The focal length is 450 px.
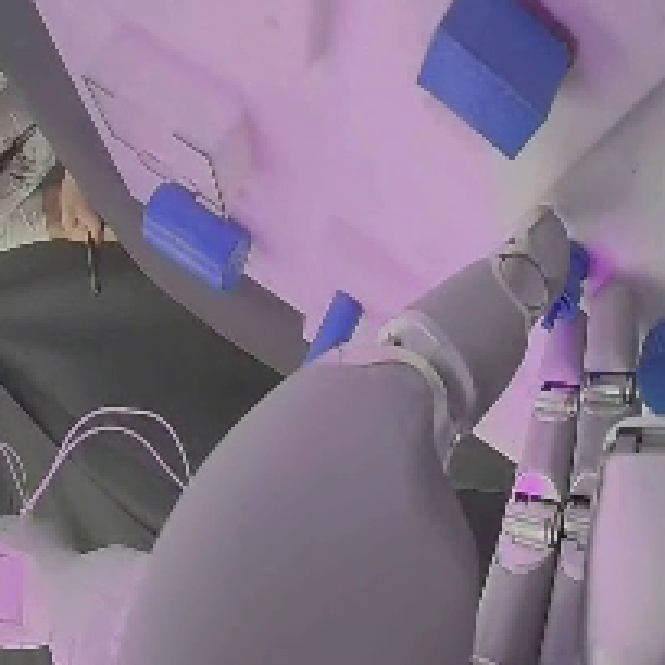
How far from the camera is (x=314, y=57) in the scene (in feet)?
0.382

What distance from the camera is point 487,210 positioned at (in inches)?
4.70

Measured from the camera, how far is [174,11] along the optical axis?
134 mm

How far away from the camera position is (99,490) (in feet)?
3.668

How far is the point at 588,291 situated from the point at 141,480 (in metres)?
1.292

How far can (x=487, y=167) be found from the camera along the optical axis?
0.106 m

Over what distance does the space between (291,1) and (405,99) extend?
34mm

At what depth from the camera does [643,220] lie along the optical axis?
0.292 ft

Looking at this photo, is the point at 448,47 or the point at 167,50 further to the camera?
the point at 167,50

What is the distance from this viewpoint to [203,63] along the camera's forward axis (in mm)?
152

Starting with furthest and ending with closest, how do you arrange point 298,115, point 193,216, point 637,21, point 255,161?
1. point 193,216
2. point 255,161
3. point 298,115
4. point 637,21

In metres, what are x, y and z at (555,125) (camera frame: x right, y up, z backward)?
(0.044, 0.036, -0.081)

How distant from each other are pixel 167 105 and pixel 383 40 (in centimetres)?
9.8

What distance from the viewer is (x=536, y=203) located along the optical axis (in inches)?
4.16

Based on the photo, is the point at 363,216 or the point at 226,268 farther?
the point at 226,268

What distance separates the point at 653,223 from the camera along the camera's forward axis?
87mm

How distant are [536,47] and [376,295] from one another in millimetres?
146

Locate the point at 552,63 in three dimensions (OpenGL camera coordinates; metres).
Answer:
(0.035, 0.039, -0.065)

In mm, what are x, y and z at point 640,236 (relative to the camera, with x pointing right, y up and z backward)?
(76, 23, -93)

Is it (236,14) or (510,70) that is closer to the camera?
(510,70)

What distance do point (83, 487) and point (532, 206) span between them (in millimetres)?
1296

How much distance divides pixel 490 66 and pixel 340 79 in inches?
2.57

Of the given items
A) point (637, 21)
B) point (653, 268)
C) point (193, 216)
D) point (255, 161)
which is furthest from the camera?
point (193, 216)
